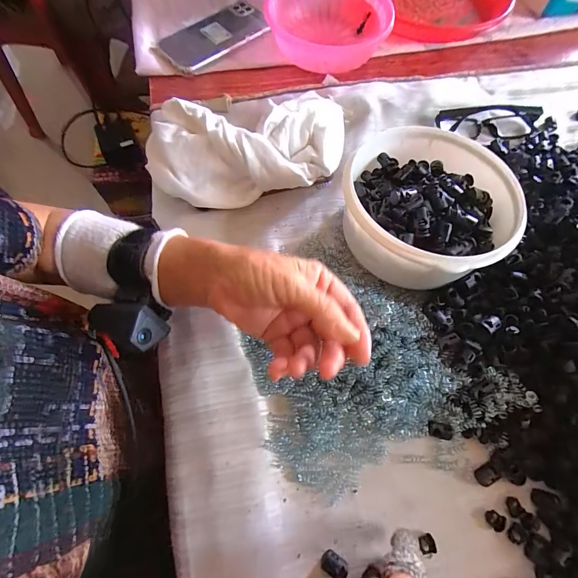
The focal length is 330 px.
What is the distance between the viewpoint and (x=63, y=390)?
266mm

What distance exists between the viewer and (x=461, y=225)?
0.971 ft

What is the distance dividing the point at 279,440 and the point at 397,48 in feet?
1.887

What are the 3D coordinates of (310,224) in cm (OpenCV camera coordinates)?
(2.5, -7.4, 37.8)

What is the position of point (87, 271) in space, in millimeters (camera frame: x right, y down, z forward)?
(-166, -14, 277)

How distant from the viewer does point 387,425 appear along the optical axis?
0.957 ft

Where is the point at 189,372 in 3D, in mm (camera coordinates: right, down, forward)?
(-91, 76, 307)

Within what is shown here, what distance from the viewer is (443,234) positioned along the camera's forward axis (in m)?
0.287

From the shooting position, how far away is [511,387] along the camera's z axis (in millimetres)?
284

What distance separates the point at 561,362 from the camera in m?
0.264

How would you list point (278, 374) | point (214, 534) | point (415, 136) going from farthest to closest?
point (415, 136), point (214, 534), point (278, 374)

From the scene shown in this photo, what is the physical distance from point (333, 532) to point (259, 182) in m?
0.333

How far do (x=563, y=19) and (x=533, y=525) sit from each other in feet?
2.413

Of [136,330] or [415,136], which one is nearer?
[136,330]

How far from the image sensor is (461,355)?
285mm

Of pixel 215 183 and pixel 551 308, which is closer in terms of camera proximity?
pixel 551 308

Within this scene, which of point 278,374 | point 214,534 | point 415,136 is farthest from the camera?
point 415,136

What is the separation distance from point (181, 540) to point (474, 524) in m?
0.237

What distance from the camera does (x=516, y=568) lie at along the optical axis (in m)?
0.262

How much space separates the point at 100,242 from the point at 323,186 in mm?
246

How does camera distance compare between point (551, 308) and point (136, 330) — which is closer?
point (136, 330)

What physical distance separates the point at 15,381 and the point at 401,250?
11.64 inches

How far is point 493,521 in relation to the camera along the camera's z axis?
27.1 centimetres
